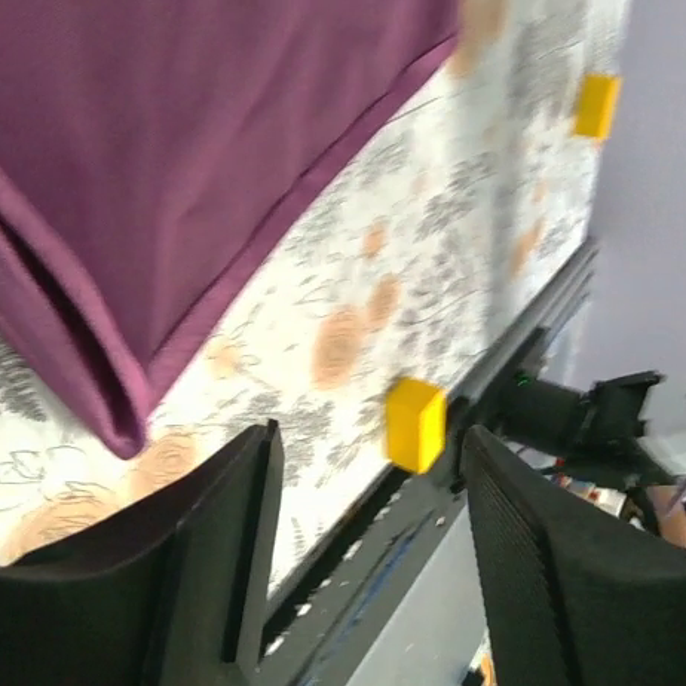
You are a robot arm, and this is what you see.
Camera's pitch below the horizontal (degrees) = 29
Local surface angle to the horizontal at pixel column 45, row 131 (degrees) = 9
